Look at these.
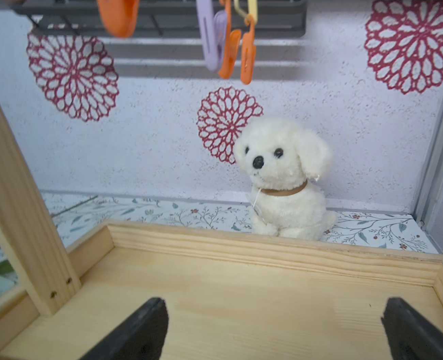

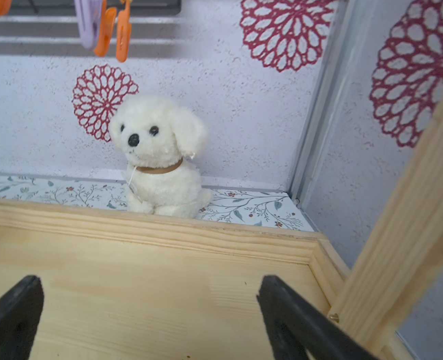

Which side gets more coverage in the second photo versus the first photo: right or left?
right
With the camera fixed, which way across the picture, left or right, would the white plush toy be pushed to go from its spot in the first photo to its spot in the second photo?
left
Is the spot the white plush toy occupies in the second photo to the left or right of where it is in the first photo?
left
